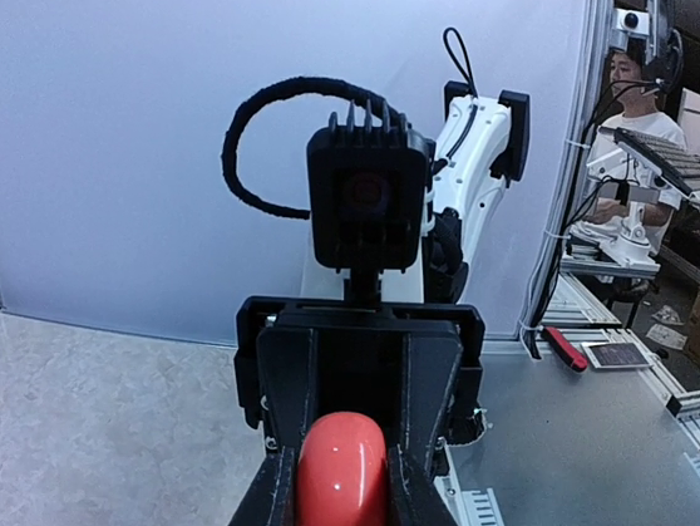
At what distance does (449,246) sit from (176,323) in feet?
1.88

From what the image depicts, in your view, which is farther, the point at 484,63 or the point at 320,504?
the point at 484,63

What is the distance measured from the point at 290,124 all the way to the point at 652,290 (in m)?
3.62

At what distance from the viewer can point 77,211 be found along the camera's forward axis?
0.63 m

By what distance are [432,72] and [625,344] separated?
630mm

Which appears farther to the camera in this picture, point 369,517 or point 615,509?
point 615,509

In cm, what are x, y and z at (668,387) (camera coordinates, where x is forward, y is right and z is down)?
(64.0, 57.7, 22.8)

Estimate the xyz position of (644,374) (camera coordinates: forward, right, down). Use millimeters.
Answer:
(677, 543, 208)

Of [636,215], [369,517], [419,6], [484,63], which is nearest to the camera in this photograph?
[369,517]

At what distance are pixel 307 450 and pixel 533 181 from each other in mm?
661

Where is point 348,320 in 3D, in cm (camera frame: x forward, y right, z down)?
(16.5, -0.1, 2.2)

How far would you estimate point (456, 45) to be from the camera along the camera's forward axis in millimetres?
564

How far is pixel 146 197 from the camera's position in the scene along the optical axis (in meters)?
0.63

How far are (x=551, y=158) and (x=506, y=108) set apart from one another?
283mm

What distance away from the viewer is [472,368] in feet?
0.57

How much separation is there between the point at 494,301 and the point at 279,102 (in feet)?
1.57

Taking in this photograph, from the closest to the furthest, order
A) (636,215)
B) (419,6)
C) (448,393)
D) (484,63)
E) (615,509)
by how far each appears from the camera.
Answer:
1. (448,393)
2. (615,509)
3. (419,6)
4. (484,63)
5. (636,215)

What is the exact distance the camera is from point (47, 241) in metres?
0.65

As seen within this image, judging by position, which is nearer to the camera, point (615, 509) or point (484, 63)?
point (615, 509)

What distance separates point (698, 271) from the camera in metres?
2.88

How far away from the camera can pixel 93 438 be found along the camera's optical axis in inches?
17.40

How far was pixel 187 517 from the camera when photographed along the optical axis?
379mm

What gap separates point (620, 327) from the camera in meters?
0.85
